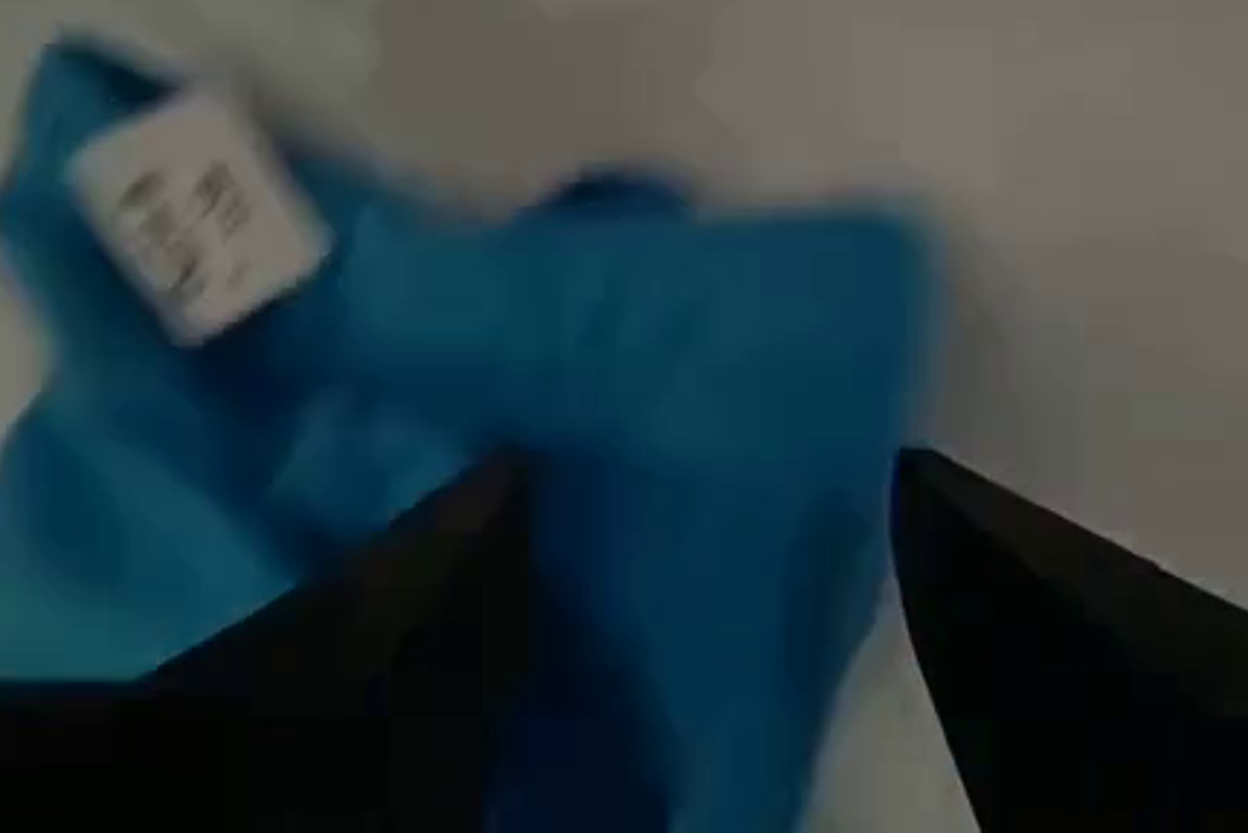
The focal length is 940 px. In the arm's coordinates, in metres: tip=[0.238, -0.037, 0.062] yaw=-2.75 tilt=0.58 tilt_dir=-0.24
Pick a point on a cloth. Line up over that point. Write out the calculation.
Cloth: pixel (663, 343)
Going straight down, the gripper lands at: (866, 406)
Offset right in the image ≈ -0.038 m
Offset up in the image ≈ 0.011 m
Image right, in the arm's axes = (cos(yaw), sin(yaw)) = (cos(-2.75), sin(-2.75)) = (-0.924, -0.382)
Image up, in the arm's axes = (-sin(yaw), cos(yaw)) = (0.382, -0.924)
Move = offset right × image right + offset up × image up = -0.038 × (-0.924, -0.382) + 0.011 × (0.382, -0.924) = (0.039, 0.004) m
New position = tip + move = (0.238, -0.037) + (0.039, 0.004) = (0.277, -0.033) m
Distance to move = √(0.039² + 0.004²) = 0.039 m
Lined up to begin with (within 0.02 m)? 0.039 ≥ 0.02, so no
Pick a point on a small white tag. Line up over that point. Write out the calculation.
Small white tag: pixel (204, 222)
Going straight down, the gripper lands at: (866, 406)
Offset right in the image ≈ -0.139 m
Offset up in the image ≈ 0.036 m
Image right, in the arm's axes = (cos(yaw), sin(yaw)) = (cos(-2.75), sin(-2.75)) = (-0.924, -0.382)
Image up, in the arm's axes = (-sin(yaw), cos(yaw)) = (0.382, -0.924)
Move = offset right × image right + offset up × image up = -0.139 × (-0.924, -0.382) + 0.036 × (0.382, -0.924) = (0.142, 0.020) m
New position = tip + move = (0.238, -0.037) + (0.142, 0.020) = (0.380, -0.017) m
Distance to move = √(0.142² + 0.020²) = 0.143 m
Lined up to begin with (within 0.02 m)? 0.143 ≥ 0.02, so no
